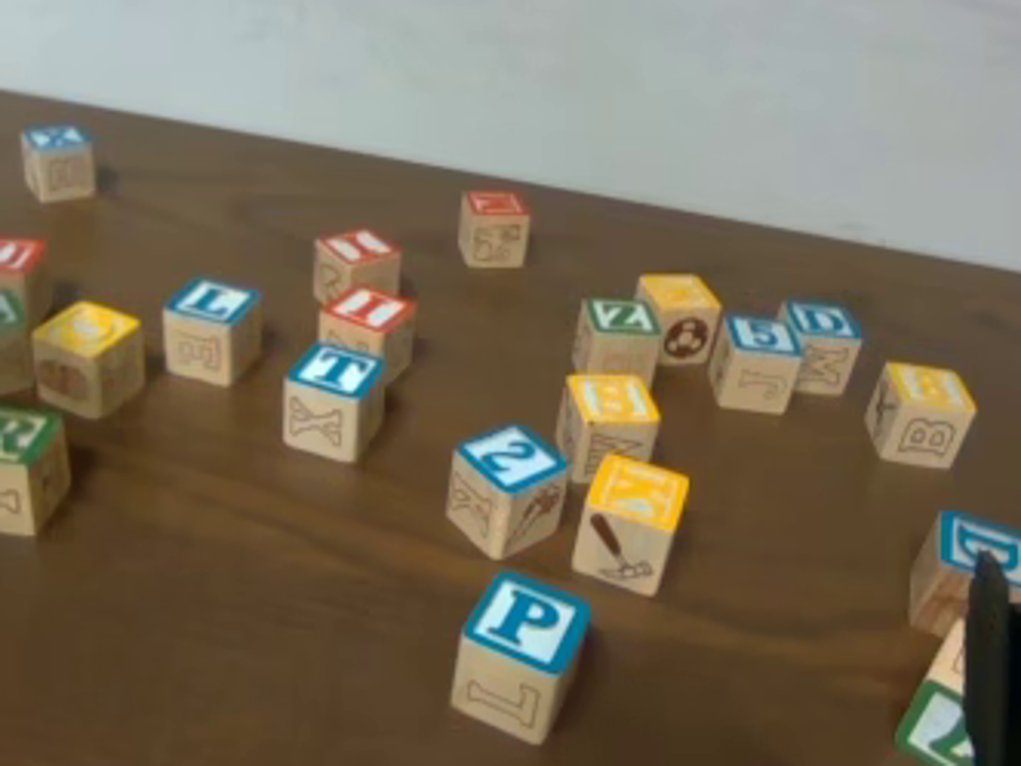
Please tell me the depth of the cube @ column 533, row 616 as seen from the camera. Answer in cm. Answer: 28.1 cm
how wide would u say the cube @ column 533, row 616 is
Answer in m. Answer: 0.032 m
